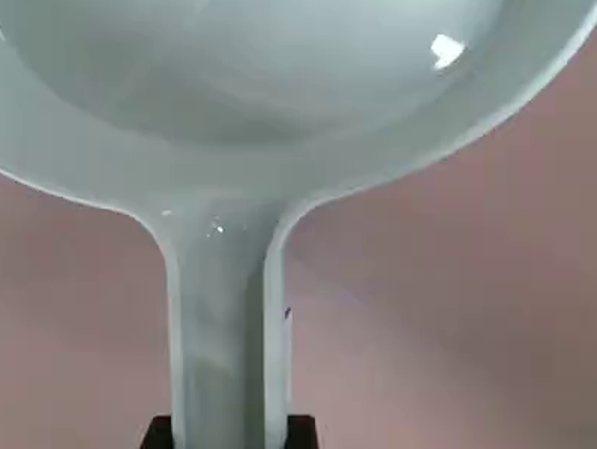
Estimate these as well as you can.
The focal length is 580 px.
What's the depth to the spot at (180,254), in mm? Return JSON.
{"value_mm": 149}
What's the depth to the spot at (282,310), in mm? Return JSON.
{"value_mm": 150}
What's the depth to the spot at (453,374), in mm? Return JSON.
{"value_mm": 516}
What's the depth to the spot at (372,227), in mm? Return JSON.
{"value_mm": 462}
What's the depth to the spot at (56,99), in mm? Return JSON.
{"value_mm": 198}
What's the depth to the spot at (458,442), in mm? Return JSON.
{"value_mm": 553}
